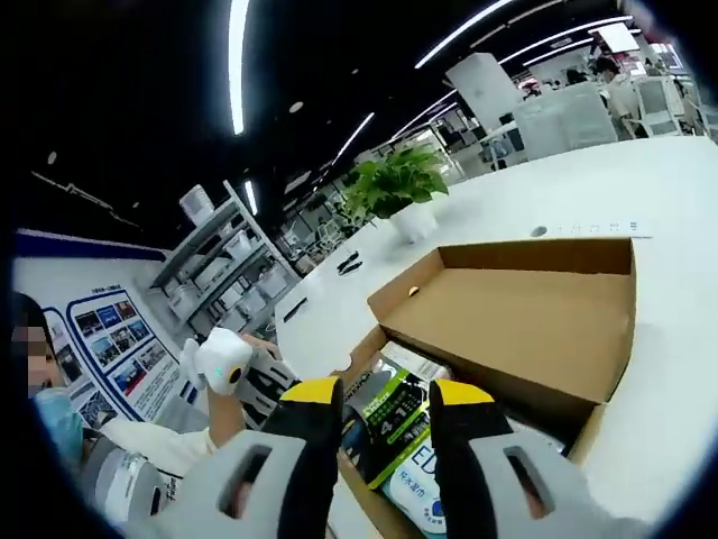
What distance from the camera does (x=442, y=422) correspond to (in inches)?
2.85

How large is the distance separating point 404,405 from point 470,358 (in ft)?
0.283

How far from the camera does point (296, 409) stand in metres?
0.075

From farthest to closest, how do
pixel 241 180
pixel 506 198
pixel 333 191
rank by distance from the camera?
pixel 333 191 > pixel 241 180 > pixel 506 198

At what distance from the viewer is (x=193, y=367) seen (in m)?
0.184

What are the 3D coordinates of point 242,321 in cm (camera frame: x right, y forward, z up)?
(-142.9, 215.4, -50.7)

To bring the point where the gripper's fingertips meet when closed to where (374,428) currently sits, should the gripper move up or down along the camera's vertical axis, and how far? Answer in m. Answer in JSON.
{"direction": "down", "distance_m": 0.104}

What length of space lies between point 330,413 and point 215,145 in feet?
10.704

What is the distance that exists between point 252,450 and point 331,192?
242.66 inches

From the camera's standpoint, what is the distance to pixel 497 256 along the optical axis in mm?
286

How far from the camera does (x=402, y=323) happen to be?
294mm

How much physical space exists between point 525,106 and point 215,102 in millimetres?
2571

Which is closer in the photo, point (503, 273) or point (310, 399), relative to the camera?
point (310, 399)

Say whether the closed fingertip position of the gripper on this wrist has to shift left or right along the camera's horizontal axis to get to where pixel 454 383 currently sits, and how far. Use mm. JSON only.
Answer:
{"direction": "right", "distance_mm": 25}

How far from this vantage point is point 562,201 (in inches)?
16.12

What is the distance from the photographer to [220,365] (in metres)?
0.189

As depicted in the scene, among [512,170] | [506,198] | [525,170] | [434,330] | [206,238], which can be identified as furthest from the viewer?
[206,238]

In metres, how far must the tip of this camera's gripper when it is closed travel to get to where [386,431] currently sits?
0.119

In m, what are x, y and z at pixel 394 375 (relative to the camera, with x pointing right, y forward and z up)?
(0.018, 0.258, -0.119)

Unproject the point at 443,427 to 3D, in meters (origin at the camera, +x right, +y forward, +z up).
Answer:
(0.023, 0.069, -0.055)

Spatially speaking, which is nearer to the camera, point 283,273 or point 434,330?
point 434,330

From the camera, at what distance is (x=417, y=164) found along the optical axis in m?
0.679

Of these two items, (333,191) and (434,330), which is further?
(333,191)

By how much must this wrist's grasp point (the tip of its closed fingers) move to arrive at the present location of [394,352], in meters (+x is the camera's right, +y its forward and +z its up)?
(0.009, 0.165, -0.046)

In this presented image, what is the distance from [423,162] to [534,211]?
37.6cm

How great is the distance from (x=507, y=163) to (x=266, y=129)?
363.4 centimetres

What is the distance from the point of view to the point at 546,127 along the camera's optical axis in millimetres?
652
